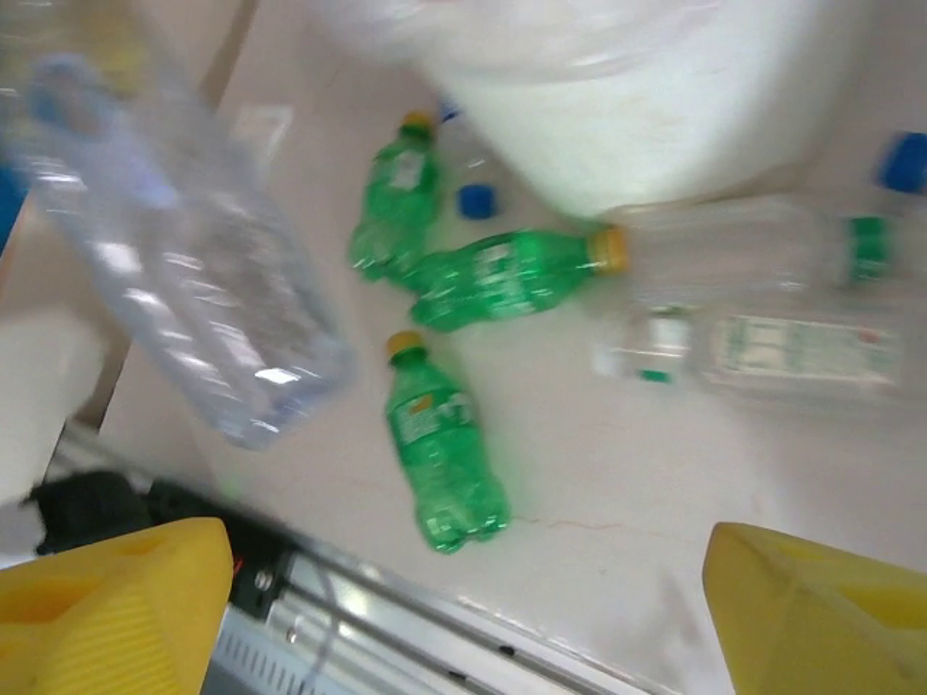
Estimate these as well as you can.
> If a gripper meant to grasp the leftmost of the green-labelled bottle at (461, 506) or the blue cap at (903, 174) in the image slipped onto the other one, which did it end up grasping?
The blue cap
> If the green-labelled bottle at (461, 506) were spun around to face directly toward the blue cap at (903, 174), which side of the picture would it be facing, left or right?
Right
